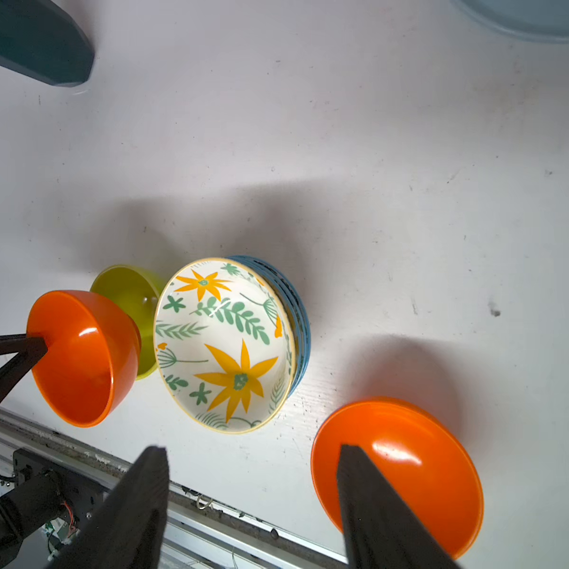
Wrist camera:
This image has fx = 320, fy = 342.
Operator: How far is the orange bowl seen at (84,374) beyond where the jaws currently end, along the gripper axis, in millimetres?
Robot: 166 mm.
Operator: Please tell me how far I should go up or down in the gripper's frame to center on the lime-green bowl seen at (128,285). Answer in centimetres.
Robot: Down 7.4 cm.
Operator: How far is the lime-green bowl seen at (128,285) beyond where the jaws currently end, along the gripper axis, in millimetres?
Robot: 253 mm.
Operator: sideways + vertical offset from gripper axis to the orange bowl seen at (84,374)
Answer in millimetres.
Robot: Left 156 mm, down 116 mm.
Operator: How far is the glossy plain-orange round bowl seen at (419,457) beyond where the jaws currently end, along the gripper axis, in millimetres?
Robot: 104 mm.
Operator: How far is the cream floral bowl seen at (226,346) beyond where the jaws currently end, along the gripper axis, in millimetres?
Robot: 168 mm.
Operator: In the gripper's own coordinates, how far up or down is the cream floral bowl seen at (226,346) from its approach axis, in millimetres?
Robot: Down 87 mm.
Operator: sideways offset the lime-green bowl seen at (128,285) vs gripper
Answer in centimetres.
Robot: Left 13.8 cm.
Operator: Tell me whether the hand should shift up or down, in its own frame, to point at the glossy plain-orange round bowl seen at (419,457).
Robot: Down.
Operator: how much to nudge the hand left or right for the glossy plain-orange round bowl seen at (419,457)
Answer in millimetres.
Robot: Right 130 mm.
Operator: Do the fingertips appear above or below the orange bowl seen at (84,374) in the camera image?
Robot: Below.
